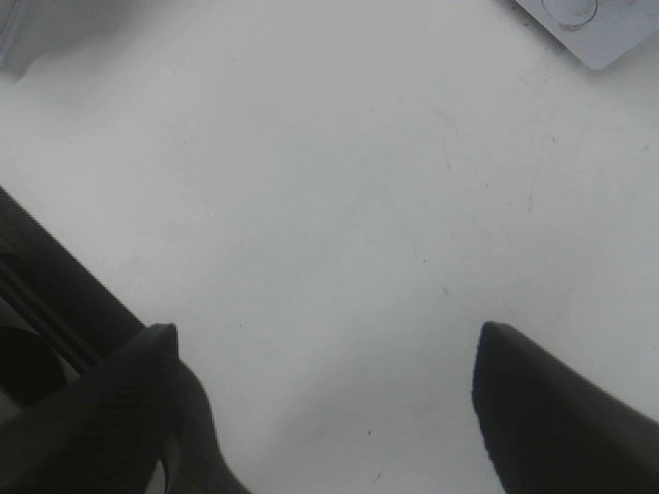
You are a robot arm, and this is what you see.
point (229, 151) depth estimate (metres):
0.32
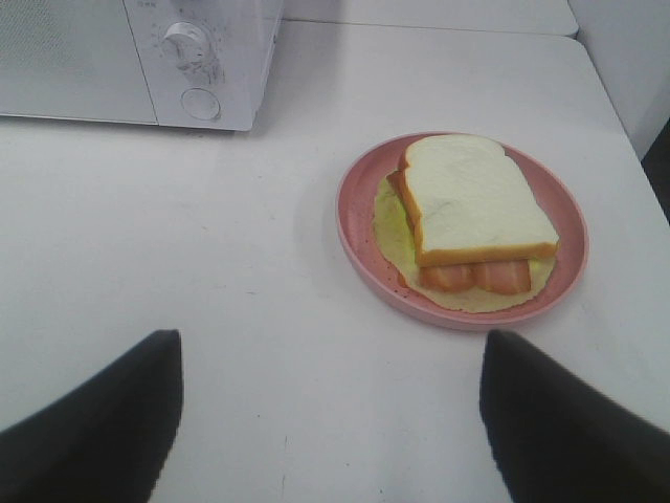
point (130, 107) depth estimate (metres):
0.50
